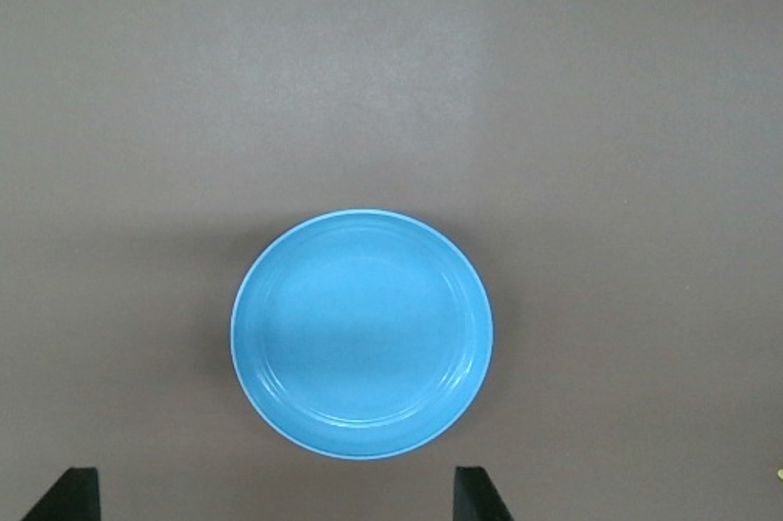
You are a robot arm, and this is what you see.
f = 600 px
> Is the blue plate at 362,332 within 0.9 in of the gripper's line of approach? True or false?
false
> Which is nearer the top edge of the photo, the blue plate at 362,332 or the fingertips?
The blue plate at 362,332 is nearer the top of the photo than the fingertips.
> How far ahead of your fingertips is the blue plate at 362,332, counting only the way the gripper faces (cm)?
Projected onto the approach axis, the distance from the fingertips to the blue plate at 362,332 comes to 30.8 cm.
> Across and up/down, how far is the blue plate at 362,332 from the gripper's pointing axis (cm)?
The in-plane displacement from the gripper axis to the blue plate at 362,332 amounts to 4.5 cm to the right and 2.7 cm down.
